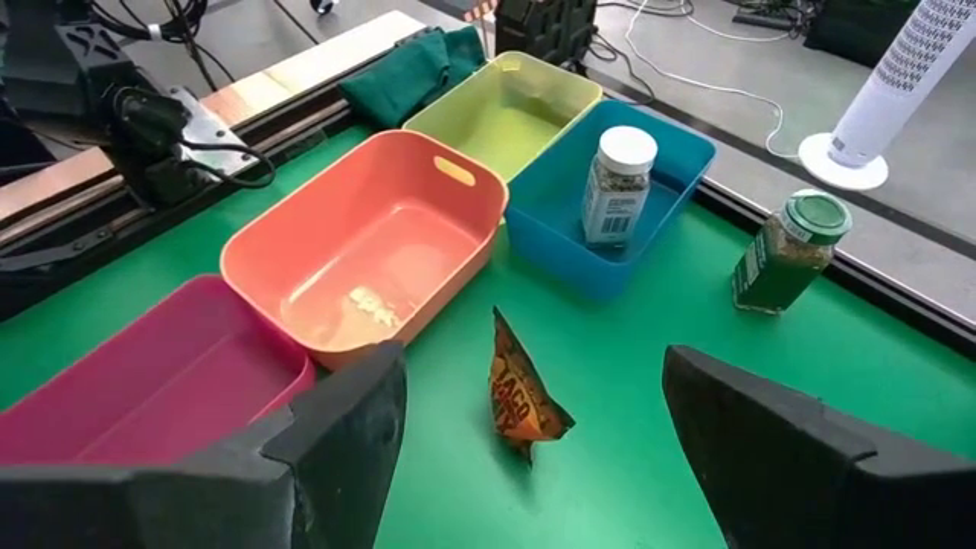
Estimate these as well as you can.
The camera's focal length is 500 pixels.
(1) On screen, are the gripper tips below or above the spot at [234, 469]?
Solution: In the camera image, the gripper tips are above the spot at [234, 469].
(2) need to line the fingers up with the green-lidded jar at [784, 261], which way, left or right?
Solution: Right!
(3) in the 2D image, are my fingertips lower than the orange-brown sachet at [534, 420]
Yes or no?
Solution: No.
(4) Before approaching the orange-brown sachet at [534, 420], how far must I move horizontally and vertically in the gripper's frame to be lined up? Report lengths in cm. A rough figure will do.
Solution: You'd move 1 cm to the right and 12 cm down.
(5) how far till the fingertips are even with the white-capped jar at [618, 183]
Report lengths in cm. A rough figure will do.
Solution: 30 cm or so.
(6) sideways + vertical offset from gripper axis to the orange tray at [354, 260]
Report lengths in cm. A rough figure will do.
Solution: In the end effector's frame, pointing the fingers straight at the orange tray at [354, 260] calls for a shift of 14 cm to the left and 9 cm down.
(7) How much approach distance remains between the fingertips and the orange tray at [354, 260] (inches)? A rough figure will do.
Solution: Estimated 13 in.
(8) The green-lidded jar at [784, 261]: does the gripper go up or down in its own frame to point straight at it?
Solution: In gripper coordinates, the vertical direction toward the green-lidded jar at [784, 261] is down.
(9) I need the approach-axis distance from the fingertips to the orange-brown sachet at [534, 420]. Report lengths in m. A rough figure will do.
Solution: Around 0.14 m forward.
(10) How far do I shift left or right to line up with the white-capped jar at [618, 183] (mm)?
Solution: I'd say 88 mm to the right.
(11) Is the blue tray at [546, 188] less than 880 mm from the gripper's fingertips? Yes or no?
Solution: yes
